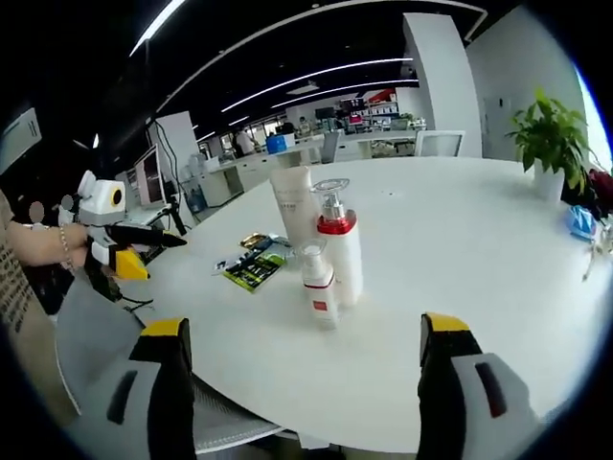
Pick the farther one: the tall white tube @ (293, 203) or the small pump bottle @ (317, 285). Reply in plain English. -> I'd go with the tall white tube.
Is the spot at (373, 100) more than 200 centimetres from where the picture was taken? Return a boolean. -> true
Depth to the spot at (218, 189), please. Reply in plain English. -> 365.5 centimetres, roughly.
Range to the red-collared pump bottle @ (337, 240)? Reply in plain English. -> Somewhere near 20.5 centimetres.
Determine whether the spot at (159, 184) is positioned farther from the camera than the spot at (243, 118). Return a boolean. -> false
